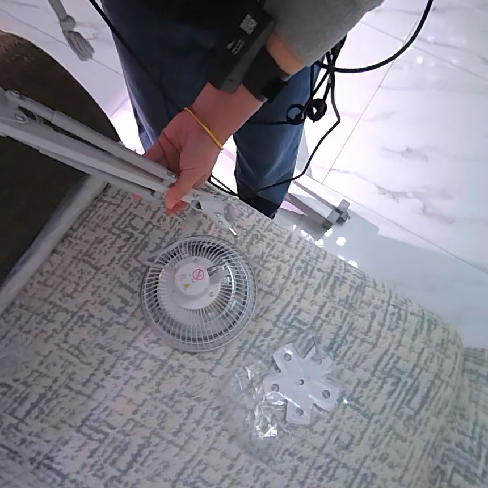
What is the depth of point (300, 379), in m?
0.512
